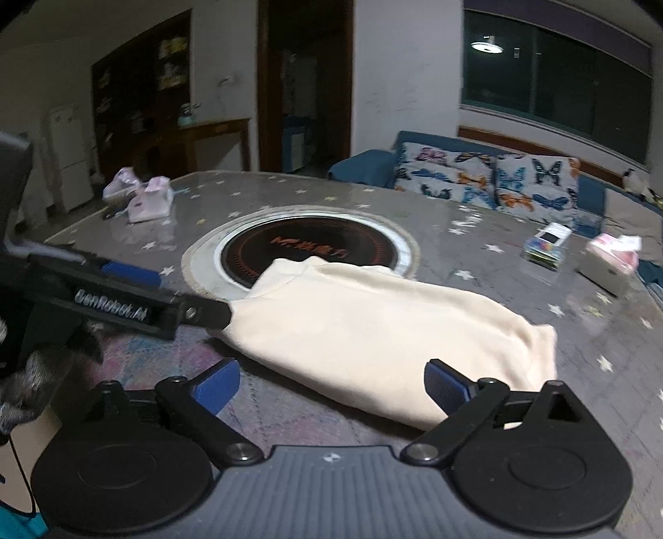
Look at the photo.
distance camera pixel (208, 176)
79 centimeters

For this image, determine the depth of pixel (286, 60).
316 centimeters

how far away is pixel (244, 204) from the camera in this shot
57 centimeters

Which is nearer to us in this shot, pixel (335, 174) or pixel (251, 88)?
pixel (335, 174)

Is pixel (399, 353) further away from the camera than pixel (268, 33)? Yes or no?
no

